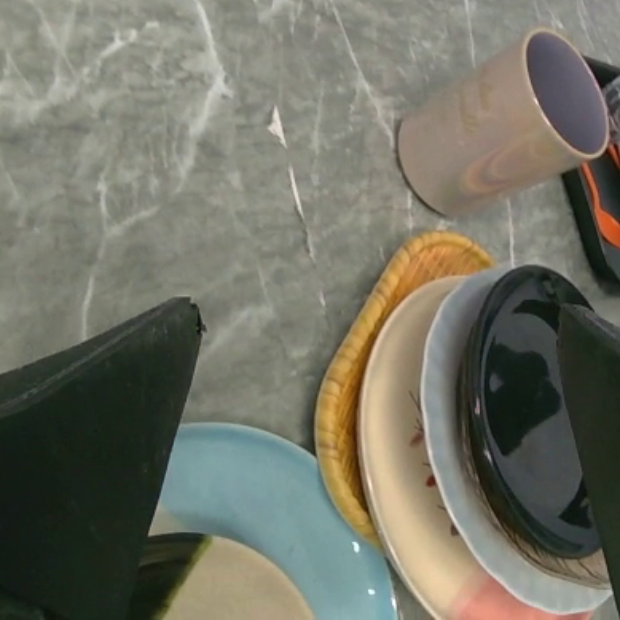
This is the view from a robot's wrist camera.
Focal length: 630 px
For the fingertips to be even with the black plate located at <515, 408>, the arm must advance 2.3 inches.
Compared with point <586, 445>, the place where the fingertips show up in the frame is higher.
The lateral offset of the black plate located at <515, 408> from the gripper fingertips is 2.5 inches to the right.
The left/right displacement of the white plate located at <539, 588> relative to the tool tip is 2.7 inches to the right.
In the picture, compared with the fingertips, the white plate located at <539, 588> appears lower.
